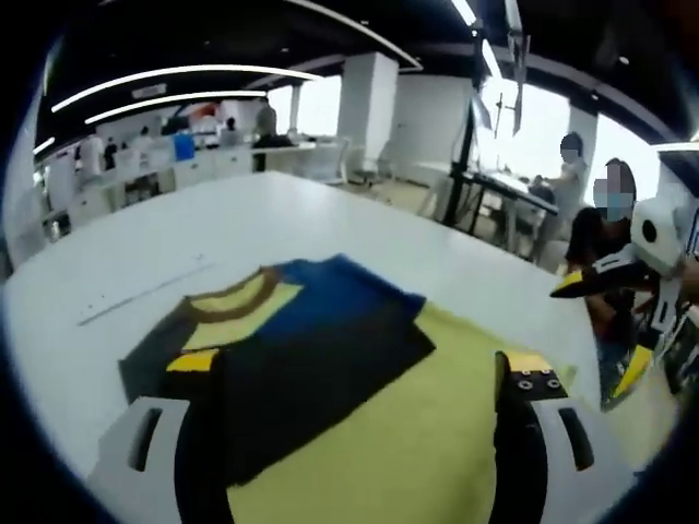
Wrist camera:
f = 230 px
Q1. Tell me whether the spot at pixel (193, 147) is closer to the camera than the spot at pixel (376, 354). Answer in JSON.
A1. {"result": false}

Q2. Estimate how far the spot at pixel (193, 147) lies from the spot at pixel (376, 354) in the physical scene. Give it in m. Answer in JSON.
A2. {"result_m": 2.35}

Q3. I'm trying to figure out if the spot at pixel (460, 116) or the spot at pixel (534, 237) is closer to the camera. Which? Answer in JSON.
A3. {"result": "spot at pixel (534, 237)"}

